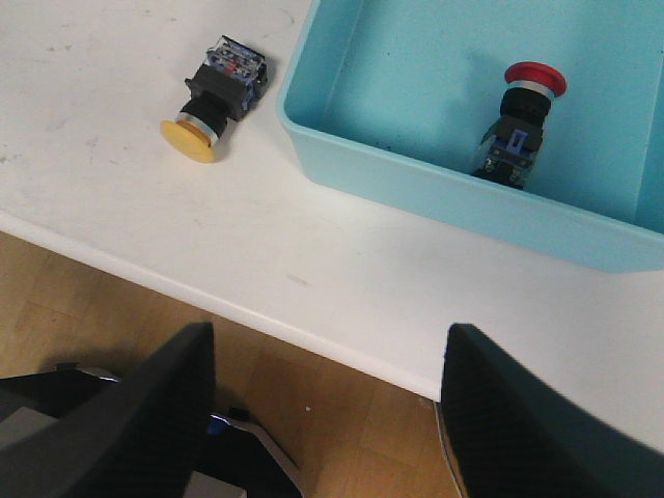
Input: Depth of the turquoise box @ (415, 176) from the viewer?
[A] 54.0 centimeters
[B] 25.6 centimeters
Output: B
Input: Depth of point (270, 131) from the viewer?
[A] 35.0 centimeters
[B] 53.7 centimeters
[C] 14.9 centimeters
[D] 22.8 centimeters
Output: A
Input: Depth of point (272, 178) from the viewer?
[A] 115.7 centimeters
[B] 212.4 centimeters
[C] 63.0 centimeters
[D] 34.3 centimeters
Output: D
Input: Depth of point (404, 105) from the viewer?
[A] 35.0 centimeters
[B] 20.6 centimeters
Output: A
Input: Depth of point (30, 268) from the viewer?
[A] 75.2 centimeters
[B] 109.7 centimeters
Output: B
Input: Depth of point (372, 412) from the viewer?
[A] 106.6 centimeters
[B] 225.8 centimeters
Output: A
